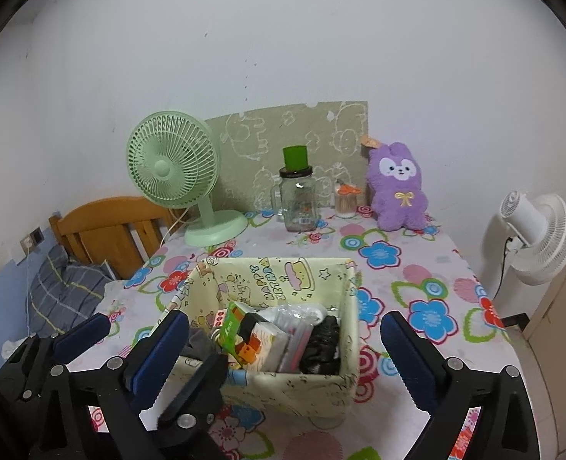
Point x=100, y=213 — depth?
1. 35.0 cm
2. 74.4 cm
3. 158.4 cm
2.
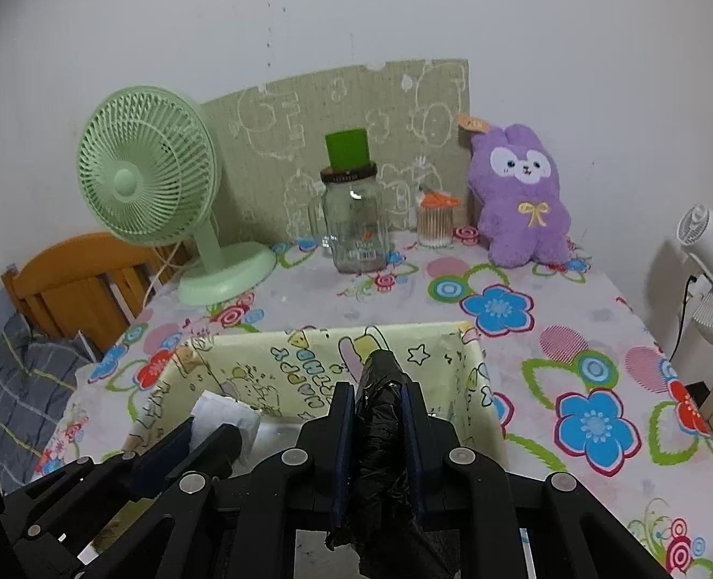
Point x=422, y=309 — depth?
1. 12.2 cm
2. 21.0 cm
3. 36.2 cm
3.
